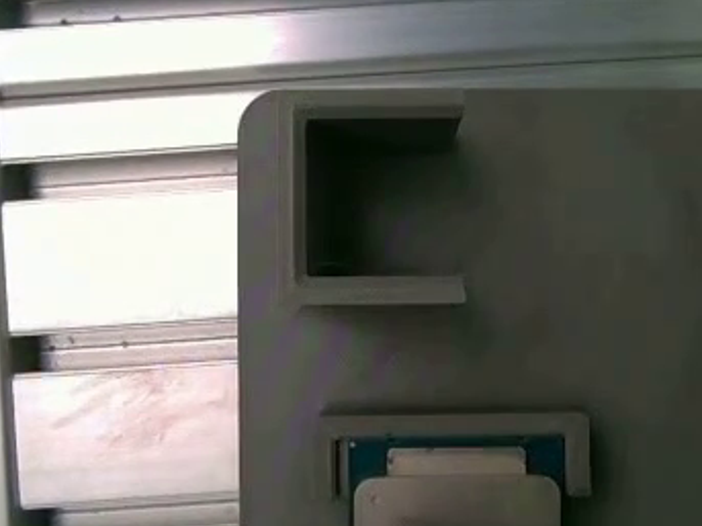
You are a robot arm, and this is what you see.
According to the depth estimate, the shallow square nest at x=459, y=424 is 17 cm from the camera.
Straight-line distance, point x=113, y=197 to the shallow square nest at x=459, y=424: 9 cm.
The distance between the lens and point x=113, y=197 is 19 cm.
